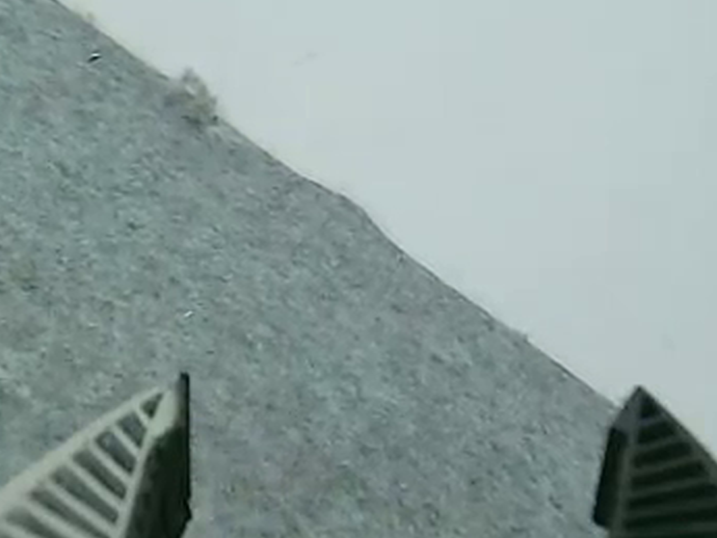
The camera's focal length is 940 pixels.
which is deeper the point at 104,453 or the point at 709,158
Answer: point at 709,158
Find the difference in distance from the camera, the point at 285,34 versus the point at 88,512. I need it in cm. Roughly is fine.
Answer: 38
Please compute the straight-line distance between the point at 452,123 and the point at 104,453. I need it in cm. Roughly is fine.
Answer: 38
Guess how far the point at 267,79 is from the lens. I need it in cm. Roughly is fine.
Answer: 49
